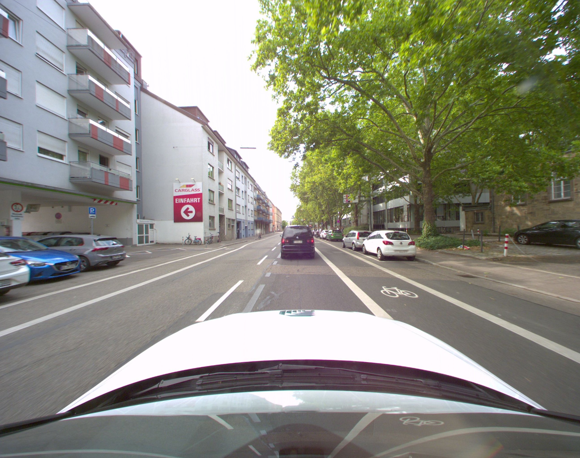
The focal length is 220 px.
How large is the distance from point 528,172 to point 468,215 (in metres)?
17.2

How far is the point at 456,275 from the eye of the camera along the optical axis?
7.38 meters

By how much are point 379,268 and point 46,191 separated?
1863cm

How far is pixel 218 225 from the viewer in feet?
86.7

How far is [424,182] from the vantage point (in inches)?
582

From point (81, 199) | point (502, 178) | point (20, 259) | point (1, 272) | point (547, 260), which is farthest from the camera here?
point (502, 178)

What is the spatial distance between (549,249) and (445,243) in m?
4.44

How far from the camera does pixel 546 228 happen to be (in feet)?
39.2

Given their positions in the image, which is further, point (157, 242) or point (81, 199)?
point (157, 242)

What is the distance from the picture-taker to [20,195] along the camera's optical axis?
1215 cm

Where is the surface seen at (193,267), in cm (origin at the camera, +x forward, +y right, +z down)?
(914, -423, 164)

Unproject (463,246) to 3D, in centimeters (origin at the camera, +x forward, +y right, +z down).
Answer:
(1211, 945, 102)

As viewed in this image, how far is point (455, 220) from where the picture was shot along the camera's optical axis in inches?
1539

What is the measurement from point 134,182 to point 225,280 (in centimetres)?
1880

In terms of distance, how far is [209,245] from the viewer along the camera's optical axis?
850 inches

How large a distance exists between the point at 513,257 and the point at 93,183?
23.8 m

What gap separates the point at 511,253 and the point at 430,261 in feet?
12.2

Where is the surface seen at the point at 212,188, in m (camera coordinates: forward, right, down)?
(24.99, -9.34, -4.49)

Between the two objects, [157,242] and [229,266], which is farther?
[157,242]

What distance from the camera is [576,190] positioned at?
18.2 meters

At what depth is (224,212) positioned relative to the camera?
95.4 ft

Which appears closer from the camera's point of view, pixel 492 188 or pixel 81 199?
pixel 81 199

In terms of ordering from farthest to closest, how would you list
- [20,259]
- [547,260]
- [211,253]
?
[211,253], [547,260], [20,259]
